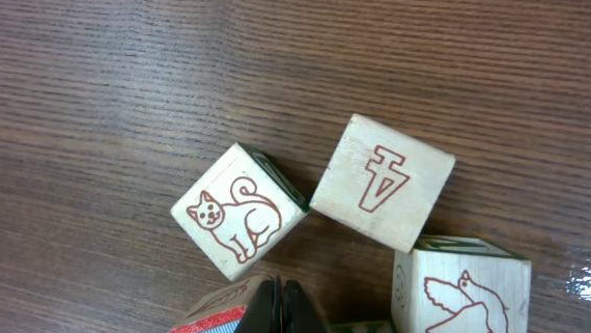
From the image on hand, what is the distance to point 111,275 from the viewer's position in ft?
0.442

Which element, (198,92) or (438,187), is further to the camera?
(198,92)

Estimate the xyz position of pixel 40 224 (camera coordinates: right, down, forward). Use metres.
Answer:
(-0.110, 0.025, 0.139)

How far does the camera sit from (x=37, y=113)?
140 millimetres

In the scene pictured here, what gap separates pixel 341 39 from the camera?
4.92 inches

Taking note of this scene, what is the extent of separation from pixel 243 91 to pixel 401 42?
0.061 metres

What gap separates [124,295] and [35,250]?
0.150ft

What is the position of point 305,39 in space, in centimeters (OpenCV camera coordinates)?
(0.3, -4.7, 12.6)

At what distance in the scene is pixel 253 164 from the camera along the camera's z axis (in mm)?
97

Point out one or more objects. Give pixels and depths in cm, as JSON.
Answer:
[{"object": "pale cat cube", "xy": [240, 211], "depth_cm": 9.7}]

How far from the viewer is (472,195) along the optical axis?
11.9cm

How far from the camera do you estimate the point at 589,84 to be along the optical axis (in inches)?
4.54

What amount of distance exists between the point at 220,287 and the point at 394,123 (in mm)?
90

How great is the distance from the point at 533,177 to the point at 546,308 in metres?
0.044

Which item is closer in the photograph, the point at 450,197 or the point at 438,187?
the point at 438,187

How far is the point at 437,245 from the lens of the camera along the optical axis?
101 millimetres

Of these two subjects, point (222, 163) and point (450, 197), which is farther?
point (450, 197)

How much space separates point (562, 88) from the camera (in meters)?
0.116
